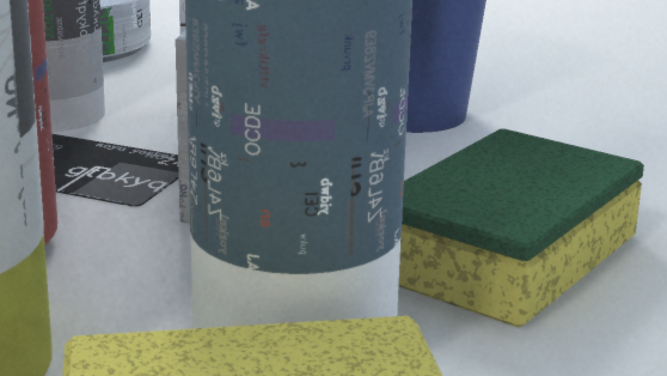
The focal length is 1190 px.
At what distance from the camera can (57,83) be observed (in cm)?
51.5

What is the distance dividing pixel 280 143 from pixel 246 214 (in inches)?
0.90

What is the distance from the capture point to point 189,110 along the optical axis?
31.7 cm

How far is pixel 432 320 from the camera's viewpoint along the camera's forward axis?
14.70 inches

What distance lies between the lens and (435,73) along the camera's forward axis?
520mm

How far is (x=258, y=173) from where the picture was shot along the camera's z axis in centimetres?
30.2

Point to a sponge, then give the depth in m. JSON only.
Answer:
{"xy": [514, 223], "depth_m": 0.372}

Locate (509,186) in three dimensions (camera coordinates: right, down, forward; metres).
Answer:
(0.059, -0.001, 0.400)

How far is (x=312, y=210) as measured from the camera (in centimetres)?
30.5

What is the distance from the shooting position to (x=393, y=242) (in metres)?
0.327

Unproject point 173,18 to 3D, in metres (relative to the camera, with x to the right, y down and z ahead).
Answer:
(-0.096, -0.102, 0.711)

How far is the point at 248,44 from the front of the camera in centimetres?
29.0
